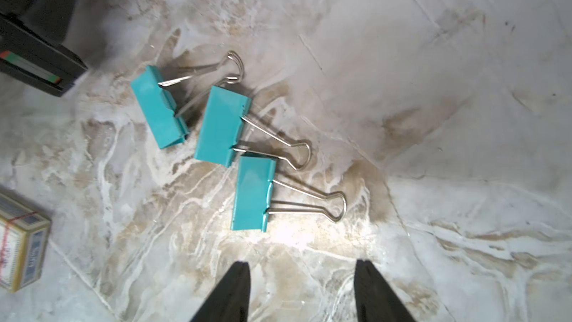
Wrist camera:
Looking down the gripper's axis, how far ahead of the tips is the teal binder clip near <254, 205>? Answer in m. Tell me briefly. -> Estimated 0.069m.
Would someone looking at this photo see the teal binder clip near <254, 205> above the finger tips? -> Yes.
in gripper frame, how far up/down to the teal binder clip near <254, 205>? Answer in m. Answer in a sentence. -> Go 0.029m down.
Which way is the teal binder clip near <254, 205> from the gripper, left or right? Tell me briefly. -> left
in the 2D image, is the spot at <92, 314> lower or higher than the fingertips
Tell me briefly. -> The spot at <92, 314> is lower in the 2D image.
